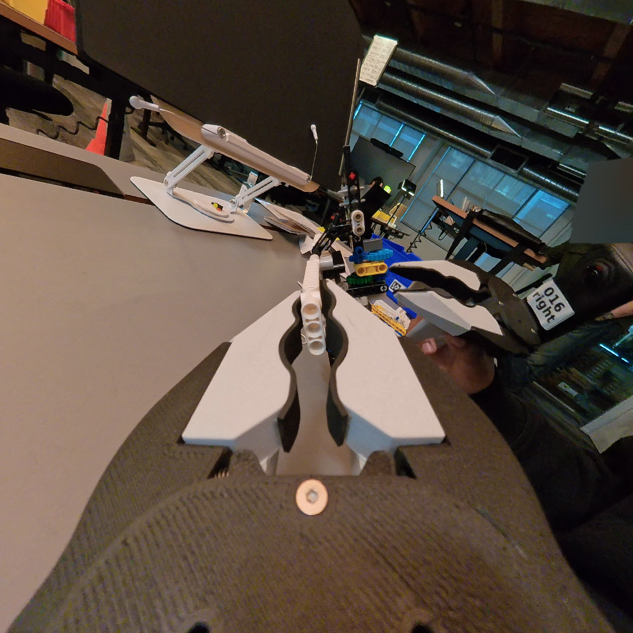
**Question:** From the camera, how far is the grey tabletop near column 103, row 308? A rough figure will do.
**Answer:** Looks like 0.2 m.

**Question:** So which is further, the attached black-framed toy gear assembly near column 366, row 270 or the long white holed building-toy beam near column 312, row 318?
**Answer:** Farther: the attached black-framed toy gear assembly

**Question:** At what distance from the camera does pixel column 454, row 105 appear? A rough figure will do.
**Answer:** About 4.5 m.

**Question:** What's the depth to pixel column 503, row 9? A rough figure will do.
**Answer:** About 2.9 m from the camera.

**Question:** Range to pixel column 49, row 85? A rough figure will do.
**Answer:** 1.4 m from the camera.

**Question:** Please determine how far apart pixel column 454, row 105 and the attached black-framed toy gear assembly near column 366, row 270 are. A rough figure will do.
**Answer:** Somewhere around 6.1 m.

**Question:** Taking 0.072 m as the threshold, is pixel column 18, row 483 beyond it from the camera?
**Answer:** yep

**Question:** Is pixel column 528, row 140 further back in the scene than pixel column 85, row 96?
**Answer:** yep

